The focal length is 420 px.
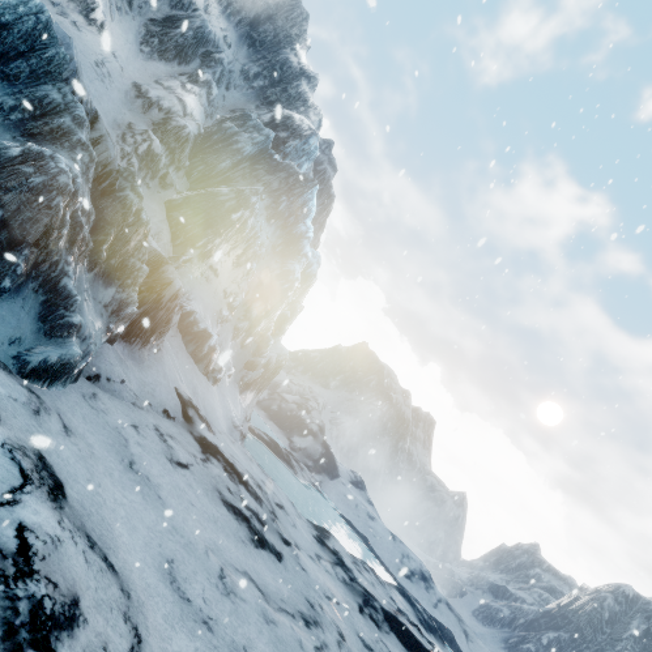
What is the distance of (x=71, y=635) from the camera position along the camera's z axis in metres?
4.18

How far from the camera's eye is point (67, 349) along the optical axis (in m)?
8.44

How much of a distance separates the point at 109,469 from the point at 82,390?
105 inches

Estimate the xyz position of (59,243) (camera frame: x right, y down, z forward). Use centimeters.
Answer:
(-553, -172, 860)

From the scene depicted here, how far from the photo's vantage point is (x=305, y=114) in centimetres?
3442

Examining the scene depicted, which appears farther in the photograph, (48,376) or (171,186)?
(171,186)

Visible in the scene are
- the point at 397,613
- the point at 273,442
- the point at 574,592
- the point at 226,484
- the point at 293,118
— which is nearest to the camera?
the point at 226,484

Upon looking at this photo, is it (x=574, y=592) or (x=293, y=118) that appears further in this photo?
(x=574, y=592)

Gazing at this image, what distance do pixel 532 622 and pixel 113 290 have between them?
251 ft

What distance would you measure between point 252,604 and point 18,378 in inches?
243

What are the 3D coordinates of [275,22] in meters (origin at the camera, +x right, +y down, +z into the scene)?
(-4.28, -25.24, 34.26)

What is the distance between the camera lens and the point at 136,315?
12953 millimetres

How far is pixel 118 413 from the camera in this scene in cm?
1038

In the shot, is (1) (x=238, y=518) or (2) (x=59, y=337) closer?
(2) (x=59, y=337)

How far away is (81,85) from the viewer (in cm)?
1011

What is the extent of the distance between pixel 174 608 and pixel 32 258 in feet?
22.3

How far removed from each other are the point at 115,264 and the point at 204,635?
29.7 ft

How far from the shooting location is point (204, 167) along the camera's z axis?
78.8ft

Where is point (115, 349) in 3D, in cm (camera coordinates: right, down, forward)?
(-620, 67, 1227)

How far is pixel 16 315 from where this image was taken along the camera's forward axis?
7814 millimetres

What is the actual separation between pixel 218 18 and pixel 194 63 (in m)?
6.80

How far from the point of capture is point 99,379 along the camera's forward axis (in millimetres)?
10743

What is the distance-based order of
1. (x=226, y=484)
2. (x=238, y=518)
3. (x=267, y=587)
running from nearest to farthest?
(x=267, y=587)
(x=238, y=518)
(x=226, y=484)
